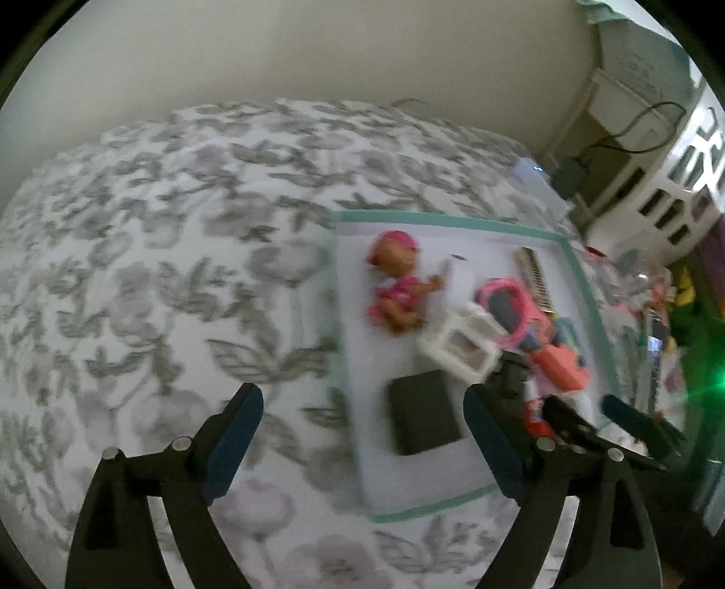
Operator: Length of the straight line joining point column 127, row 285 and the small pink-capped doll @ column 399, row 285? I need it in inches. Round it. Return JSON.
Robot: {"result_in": 10}
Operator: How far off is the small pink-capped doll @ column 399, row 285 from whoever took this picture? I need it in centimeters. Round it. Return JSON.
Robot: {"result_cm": 20}
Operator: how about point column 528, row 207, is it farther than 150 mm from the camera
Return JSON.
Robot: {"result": true}
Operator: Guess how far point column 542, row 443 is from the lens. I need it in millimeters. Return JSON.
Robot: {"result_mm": 68}
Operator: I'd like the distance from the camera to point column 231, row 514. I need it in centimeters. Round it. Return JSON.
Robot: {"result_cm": 14}
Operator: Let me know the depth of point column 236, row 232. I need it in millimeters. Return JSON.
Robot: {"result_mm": 231}
